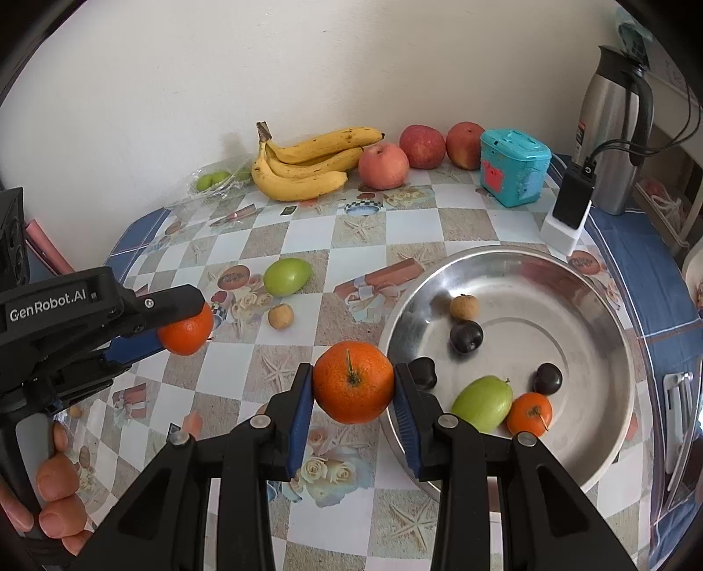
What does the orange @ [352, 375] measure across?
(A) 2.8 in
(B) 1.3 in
B
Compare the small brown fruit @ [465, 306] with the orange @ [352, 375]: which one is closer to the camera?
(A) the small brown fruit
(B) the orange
B
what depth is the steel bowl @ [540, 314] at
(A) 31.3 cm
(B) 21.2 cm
B
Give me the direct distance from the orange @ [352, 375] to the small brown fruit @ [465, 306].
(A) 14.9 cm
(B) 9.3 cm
A
